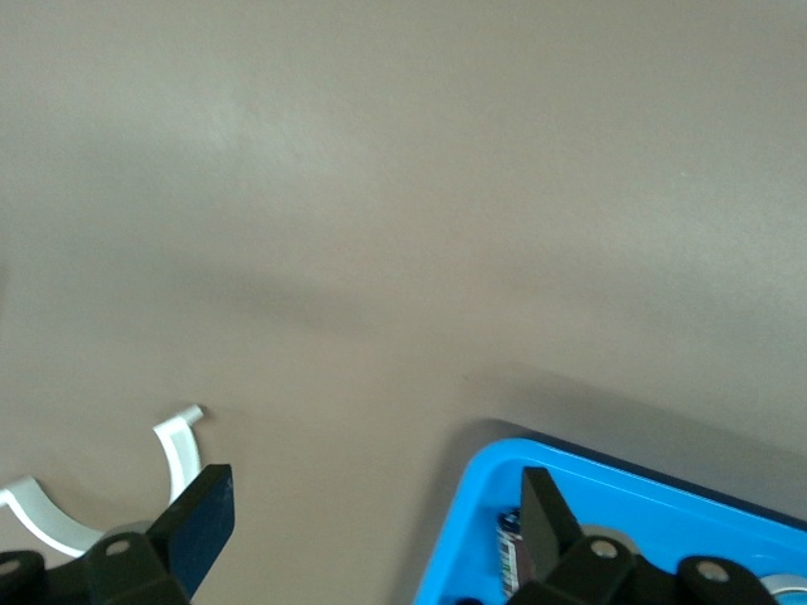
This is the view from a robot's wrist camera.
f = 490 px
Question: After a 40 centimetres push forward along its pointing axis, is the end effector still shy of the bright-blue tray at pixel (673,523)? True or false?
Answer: False

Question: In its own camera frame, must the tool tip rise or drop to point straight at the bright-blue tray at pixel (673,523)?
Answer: Down

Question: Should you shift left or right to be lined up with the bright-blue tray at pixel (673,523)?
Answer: Right

